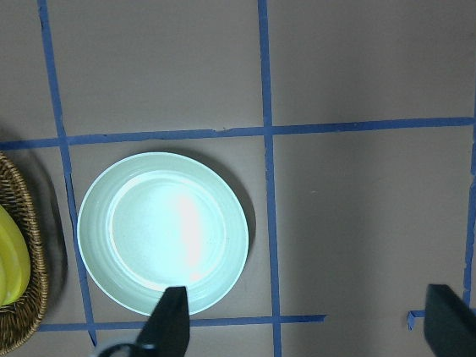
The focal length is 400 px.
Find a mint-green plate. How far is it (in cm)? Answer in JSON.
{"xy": [162, 222], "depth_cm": 47.2}
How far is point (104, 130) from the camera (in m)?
0.454
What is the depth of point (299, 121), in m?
0.450
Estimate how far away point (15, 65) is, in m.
0.440
